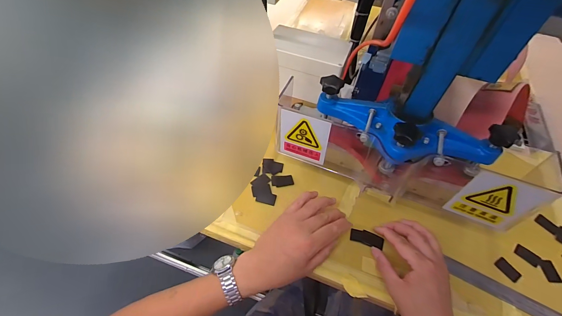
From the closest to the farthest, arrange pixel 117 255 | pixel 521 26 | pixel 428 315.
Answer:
1. pixel 521 26
2. pixel 428 315
3. pixel 117 255

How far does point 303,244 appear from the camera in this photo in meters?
0.392

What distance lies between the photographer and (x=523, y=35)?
0.940ft

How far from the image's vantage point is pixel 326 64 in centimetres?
49.5

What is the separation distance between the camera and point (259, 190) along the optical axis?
513 millimetres

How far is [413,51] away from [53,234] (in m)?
1.539

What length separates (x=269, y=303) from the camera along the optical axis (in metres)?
0.698

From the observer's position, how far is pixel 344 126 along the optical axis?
47.6 cm

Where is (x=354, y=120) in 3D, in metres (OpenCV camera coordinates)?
(0.114, -0.057, 0.438)

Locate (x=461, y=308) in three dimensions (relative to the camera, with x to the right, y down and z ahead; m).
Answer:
(0.265, 0.221, 0.415)

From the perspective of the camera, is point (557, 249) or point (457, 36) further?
point (557, 249)

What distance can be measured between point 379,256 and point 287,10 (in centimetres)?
84.6

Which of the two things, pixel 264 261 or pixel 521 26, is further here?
pixel 264 261

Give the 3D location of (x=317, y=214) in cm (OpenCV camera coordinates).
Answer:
(5.7, 9.0, 44.2)

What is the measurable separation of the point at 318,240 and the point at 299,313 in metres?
0.406

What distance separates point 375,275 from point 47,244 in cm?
141.4

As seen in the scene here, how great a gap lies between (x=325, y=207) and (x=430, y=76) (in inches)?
9.44

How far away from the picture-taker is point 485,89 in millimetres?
515

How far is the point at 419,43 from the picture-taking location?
1.068 ft

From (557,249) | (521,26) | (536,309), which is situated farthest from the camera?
(557,249)

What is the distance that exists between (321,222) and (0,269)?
1391mm

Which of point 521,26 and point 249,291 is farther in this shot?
point 249,291

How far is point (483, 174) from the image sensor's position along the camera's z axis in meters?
0.369
